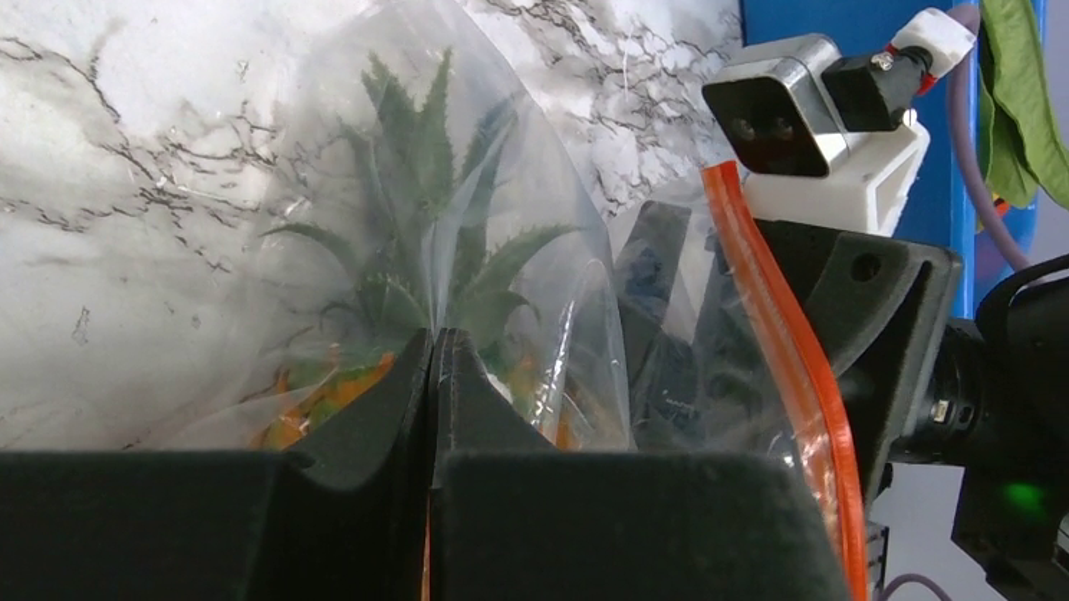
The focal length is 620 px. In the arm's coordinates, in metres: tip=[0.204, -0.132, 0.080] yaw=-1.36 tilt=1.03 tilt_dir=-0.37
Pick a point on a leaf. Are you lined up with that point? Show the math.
Leaf: pixel (1010, 22)
Going straight down, the gripper lands at: (291, 308)
Error right in the image ≈ 0.337 m
Error up in the image ≈ 0.131 m
Image right, in the arm's axes = (cos(yaw), sin(yaw)) = (cos(-1.36), sin(-1.36)) = (0.209, -0.978)
Image up, in the arm's axes = (-sin(yaw), cos(yaw)) = (0.978, 0.209)
Move = error right × image right + error up × image up = 0.337 × (0.209, -0.978) + 0.131 × (0.978, 0.209) = (0.199, -0.302) m
Target = tip + move = (0.204, -0.132) + (0.199, -0.302) = (0.403, -0.434) m
Distance to move = √(0.199² + (-0.302)²) = 0.362 m
Lined up (within 0.02 m)? 0.362 ≥ 0.02, so no
